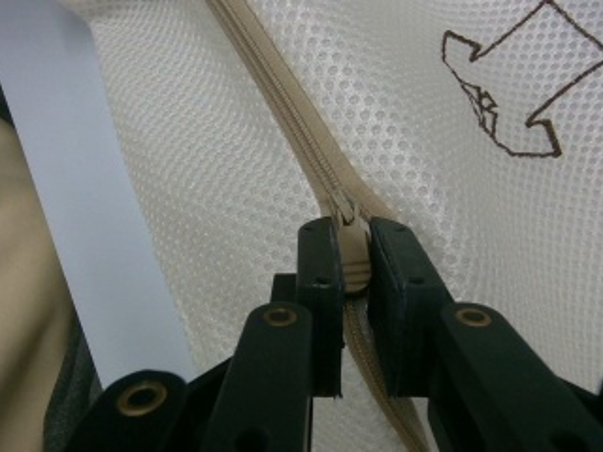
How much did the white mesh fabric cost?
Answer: The photo can't tell me what the fabric cost.
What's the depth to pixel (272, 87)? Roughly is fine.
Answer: Approximately 11cm.
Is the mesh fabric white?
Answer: Yes, the mesh fabric is white.
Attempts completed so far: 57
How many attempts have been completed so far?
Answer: 57 attempts
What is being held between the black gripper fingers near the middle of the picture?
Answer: A tan zipper pull
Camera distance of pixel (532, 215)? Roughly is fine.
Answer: Approximately 14cm.
